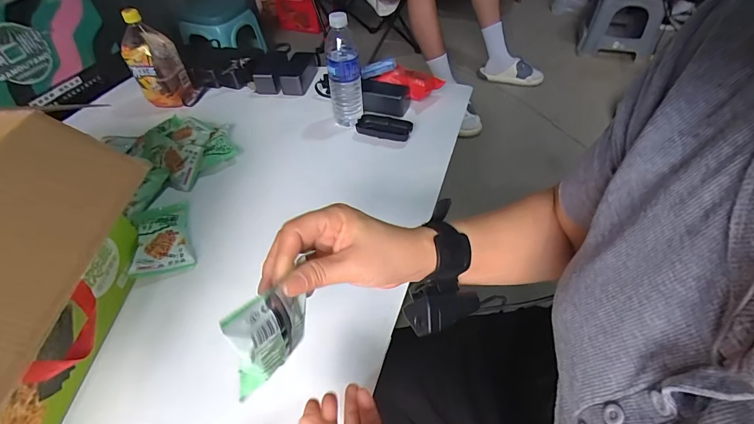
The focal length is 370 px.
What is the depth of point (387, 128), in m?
0.746
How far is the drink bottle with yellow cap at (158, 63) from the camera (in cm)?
81.2
